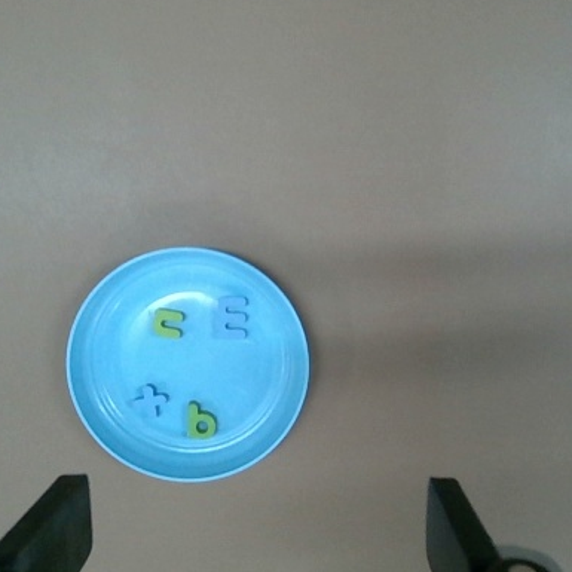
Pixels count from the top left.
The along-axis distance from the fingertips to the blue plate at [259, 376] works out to 33.3 cm.
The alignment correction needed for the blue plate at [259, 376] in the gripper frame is 2.1 cm left and 3.9 cm down.
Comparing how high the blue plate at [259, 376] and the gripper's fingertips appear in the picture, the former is higher.
